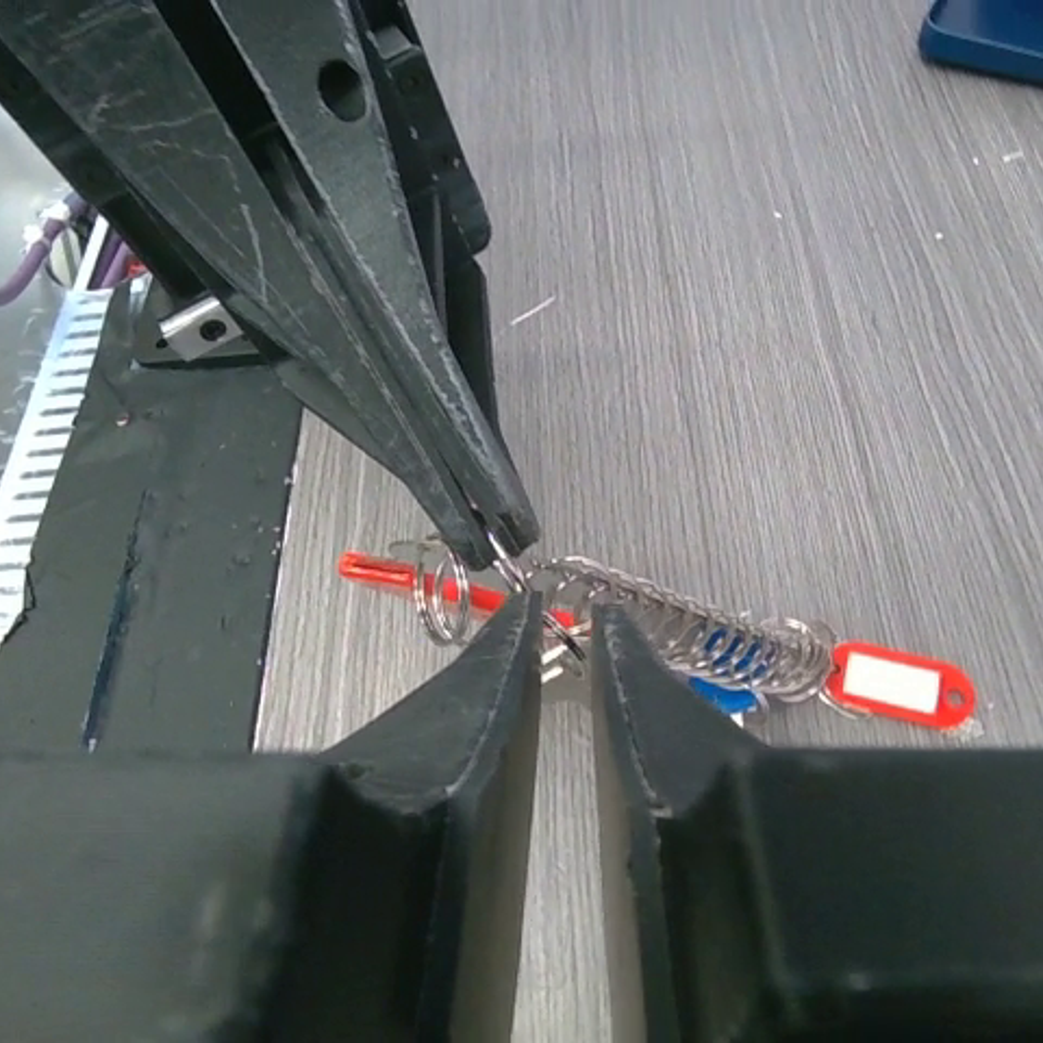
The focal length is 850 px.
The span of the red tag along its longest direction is five centimetres.
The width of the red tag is two centimetres.
